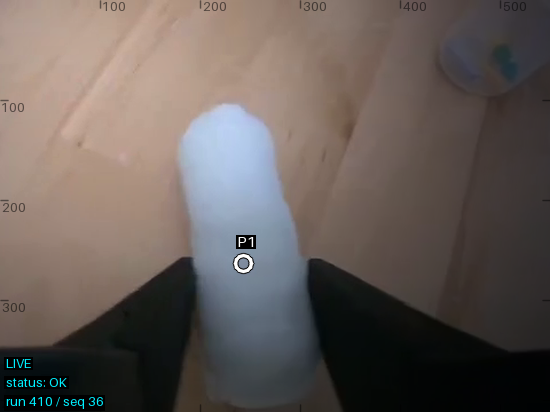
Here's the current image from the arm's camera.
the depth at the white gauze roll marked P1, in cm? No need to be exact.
~10 cm
